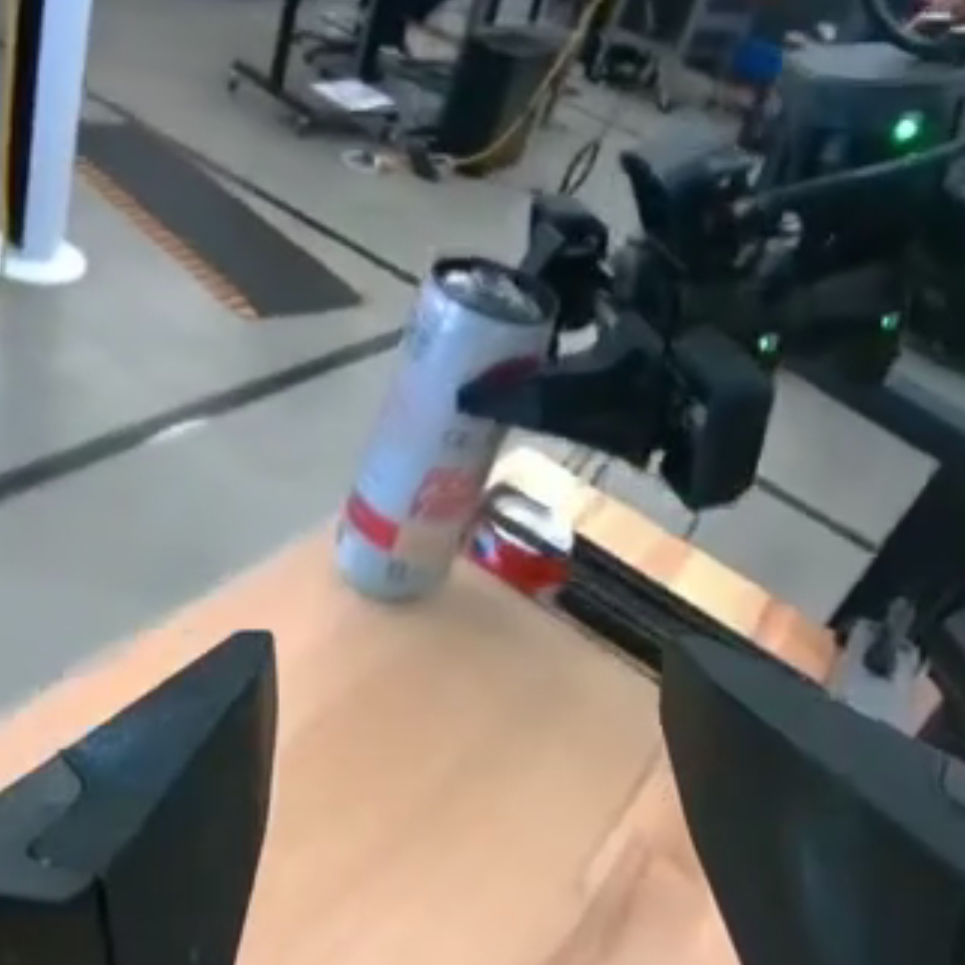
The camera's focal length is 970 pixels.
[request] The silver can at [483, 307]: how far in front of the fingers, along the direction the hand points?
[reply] It's 0.291 meters.
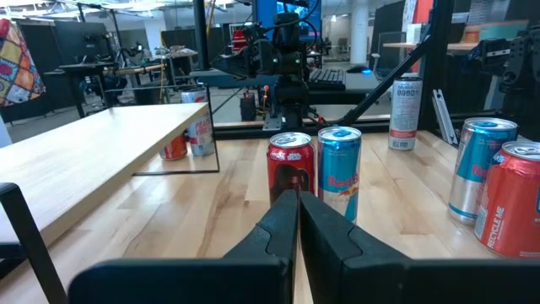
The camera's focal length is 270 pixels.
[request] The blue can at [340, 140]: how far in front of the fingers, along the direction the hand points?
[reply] It's 0.205 meters.
